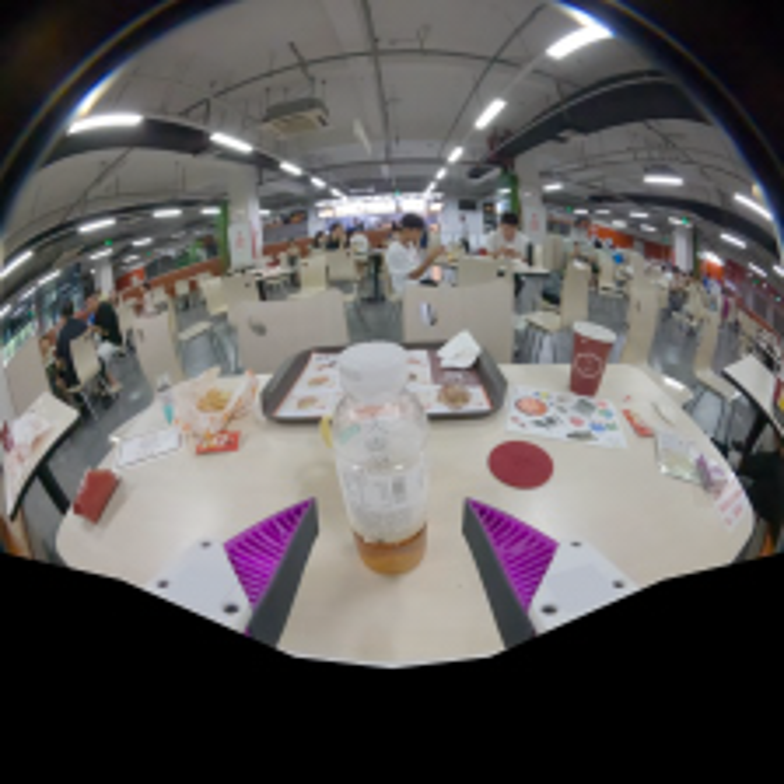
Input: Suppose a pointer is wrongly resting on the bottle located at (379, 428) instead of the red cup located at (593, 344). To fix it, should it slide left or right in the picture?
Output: right
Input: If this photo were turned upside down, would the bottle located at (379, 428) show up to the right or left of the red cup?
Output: right
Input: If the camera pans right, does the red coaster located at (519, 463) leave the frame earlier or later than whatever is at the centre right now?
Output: later
